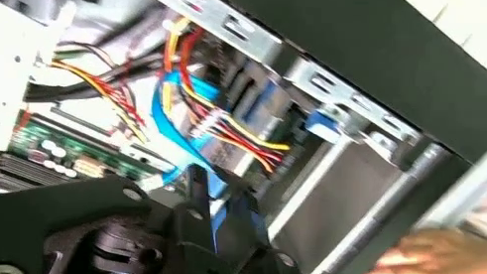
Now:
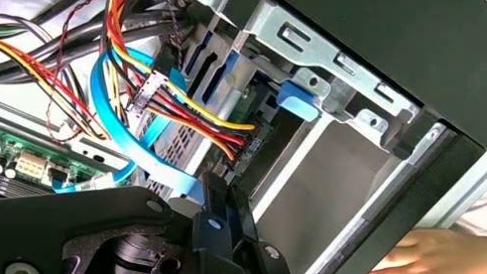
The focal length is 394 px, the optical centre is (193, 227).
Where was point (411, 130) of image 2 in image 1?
[413, 150]
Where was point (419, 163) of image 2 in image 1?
[419, 175]
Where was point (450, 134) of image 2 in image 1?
[445, 154]
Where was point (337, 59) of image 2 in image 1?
[354, 97]
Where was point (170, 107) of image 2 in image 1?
[224, 132]
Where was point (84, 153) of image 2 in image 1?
[132, 155]
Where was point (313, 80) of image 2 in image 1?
[336, 111]
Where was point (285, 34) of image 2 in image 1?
[315, 80]
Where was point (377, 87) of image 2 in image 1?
[385, 118]
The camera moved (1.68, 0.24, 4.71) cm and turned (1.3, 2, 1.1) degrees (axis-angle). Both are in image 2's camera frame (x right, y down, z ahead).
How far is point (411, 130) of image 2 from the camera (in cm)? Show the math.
Match in image 1: (413, 150)
Lens distortion: small
Corrected for the turn = (413, 150) rotated by (-1.3, -2, -1.1) degrees = (393, 157)
Disparity in y = 157 - 130 = 27 px
Pixels from centre = 157 - 227 = -70 px
Depth = (focal length * move down - pixels from centre * move ahead) / disparity = (394 * 0.24 - (-70) * 4.71) / 27 = (94.56 - (-329.7)) / 27 = 424.26 / 27 = 15.7 cm
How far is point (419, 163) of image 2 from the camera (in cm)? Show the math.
Match in image 1: (419, 175)
Lens distortion: small
Corrected for the turn = (419, 175) rotated by (-1.3, -2, -1.1) degrees = (400, 181)
Disparity in x = 400 - 419 = -19 px
Pixels from centre = 400 - 193 = 207 px
Depth = (focal length * move right - pixels from centre * move ahead) / disparity = (394 * 1.68 - 207 * 4.71) / (-19) = (661.92 - 974.97) / (-19) = -313.05 / (-19) = 16.5 cm
